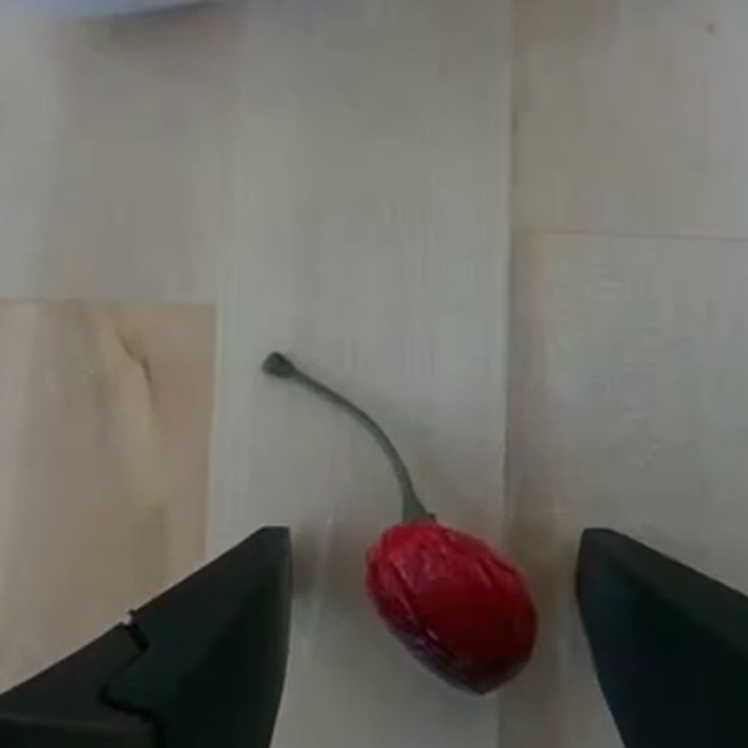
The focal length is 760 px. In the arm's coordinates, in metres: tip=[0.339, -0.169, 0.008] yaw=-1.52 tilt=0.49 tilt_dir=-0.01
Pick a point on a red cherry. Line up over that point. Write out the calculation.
Red cherry: at (449, 606)
Spot straight below the gripper: (438, 560)
Offset right in the image ≈ 0.000 m
Offset up in the image ≈ -0.005 m
Image right, in the arm's axes = (cos(yaw), sin(yaw)) = (cos(-1.52), sin(-1.52)) = (0.051, -0.999)
Image up, in the arm's axes = (-sin(yaw), cos(yaw)) = (0.999, 0.051)
Move = offset right × image right + offset up × image up = 0.000 × (0.051, -0.999) + (-0.005) × (0.999, 0.051) = (-0.005, 0.000) m
New position = tip + move = (0.339, -0.169) + (-0.005, 0.000) = (0.334, -0.169) m
Length of the move = √((-0.005)² + 0.000²) = 0.005 m
Lined up before moving (within 0.02 m)? 0.005 < 0.02, so yes
